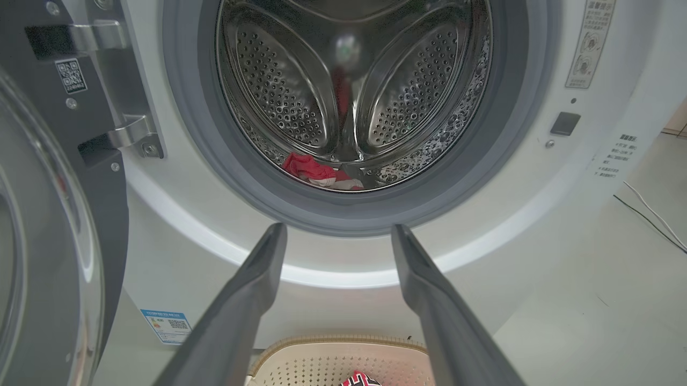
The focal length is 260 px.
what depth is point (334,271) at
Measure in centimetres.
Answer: ~35.3 centimetres
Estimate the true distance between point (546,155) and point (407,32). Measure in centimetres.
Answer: ~34.9 centimetres
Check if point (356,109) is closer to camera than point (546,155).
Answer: no
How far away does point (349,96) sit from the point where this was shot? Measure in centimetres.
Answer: ~55.4 centimetres
